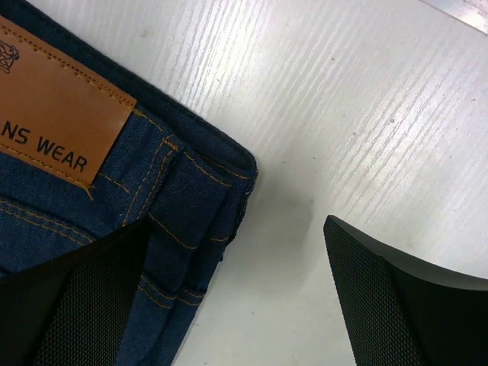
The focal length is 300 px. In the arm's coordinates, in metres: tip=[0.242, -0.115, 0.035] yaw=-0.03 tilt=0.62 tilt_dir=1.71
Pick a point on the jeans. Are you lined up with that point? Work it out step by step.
Jeans: at (173, 171)
Where the gripper would land if lowered vertically: (235, 223)
Gap right in the picture ≈ -0.029 m
Gap up in the picture ≈ 0.027 m
Picture right, in the arm's axes = (cos(yaw), sin(yaw)) = (cos(-0.03), sin(-0.03)) = (1.000, -0.030)
Picture up, in the arm's axes = (-sin(yaw), cos(yaw)) = (0.030, 1.000)
Move = gap right × picture right + gap up × picture up = -0.029 × (1.000, -0.030) + 0.027 × (0.030, 1.000) = (-0.028, 0.028) m
New position = tip + move = (0.242, -0.115) + (-0.028, 0.028) = (0.214, -0.087) m
Length of the move = √((-0.028)² + 0.028²) = 0.040 m
Lined up (within 0.02 m)? 0.040 ≥ 0.02, so no
